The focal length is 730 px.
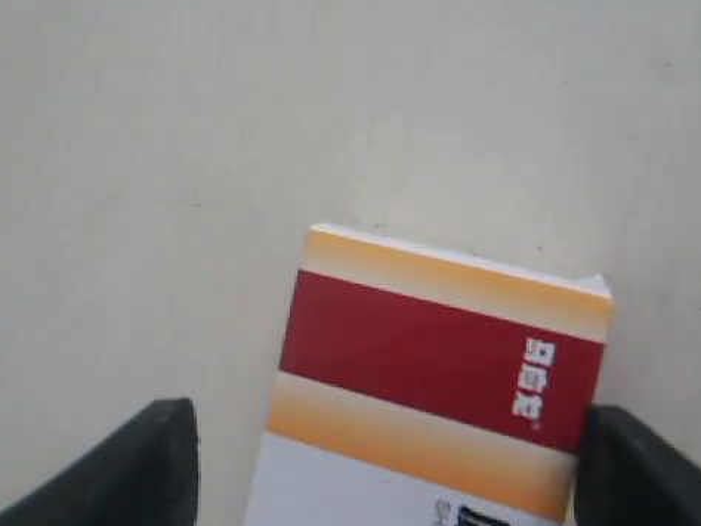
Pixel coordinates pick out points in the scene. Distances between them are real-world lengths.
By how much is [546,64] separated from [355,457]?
0.310 feet

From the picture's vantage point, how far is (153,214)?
0.632 ft

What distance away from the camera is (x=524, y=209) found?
162 mm

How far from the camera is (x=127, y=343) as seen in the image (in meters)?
0.194

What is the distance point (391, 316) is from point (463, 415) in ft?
0.073

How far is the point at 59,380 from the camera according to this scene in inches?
7.89

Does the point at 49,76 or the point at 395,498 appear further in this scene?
the point at 49,76

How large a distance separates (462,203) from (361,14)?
0.052 metres

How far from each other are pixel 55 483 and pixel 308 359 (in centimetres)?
5.7

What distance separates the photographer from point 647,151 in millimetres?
154

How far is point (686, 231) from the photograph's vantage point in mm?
152

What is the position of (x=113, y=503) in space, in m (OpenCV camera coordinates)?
(-0.028, 0.028, 0.088)

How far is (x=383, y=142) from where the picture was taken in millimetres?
172

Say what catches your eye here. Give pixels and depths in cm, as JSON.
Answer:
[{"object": "box", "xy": [428, 443], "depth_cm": 13.2}]

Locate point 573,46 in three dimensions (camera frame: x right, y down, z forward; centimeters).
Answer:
(4.9, -4.8, 15.9)

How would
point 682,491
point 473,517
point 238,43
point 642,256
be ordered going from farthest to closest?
point 238,43 > point 642,256 > point 473,517 > point 682,491

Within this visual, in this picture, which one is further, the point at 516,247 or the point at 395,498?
the point at 516,247

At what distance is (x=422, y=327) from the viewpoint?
133 mm
